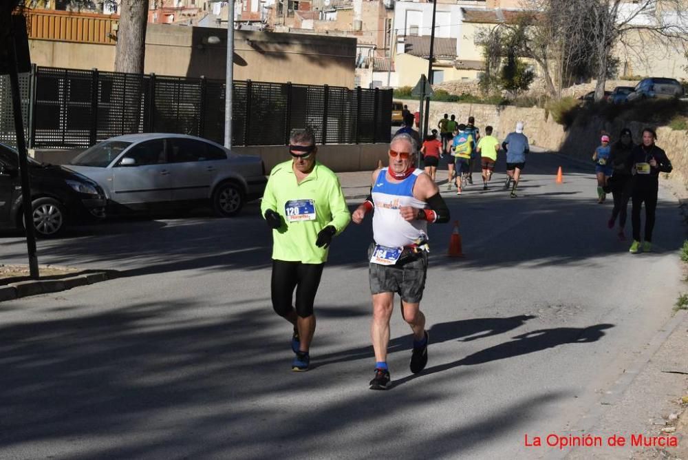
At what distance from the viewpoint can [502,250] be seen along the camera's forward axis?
15.8m

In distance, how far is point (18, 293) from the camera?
34.8 feet

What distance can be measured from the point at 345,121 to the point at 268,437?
2642cm

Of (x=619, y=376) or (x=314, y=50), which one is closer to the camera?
(x=619, y=376)

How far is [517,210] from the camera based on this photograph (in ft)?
72.9

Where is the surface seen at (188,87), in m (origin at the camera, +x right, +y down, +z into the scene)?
(-3.87, -3.56, 25.48)

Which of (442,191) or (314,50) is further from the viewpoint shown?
(314,50)

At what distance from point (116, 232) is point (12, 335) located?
8080 millimetres

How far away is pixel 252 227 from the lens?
17.8 metres

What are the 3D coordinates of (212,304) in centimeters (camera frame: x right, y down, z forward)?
(-136, 78, 1062)

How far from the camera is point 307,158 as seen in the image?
297 inches

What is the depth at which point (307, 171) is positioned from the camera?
764cm

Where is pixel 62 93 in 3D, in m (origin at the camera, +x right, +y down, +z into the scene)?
(-6.17, -2.98, 22.45)

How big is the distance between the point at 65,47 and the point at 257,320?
81.8ft

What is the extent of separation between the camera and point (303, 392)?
7.21m

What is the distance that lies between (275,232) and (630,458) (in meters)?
3.06

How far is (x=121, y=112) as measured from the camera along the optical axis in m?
23.7

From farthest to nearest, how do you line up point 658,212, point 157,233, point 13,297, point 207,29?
point 207,29 > point 658,212 > point 157,233 > point 13,297

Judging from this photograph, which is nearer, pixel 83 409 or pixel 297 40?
pixel 83 409

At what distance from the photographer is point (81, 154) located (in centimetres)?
1848

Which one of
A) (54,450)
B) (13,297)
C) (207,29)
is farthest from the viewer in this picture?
(207,29)

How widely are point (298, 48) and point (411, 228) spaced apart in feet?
94.5

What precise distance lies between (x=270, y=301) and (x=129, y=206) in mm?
7493
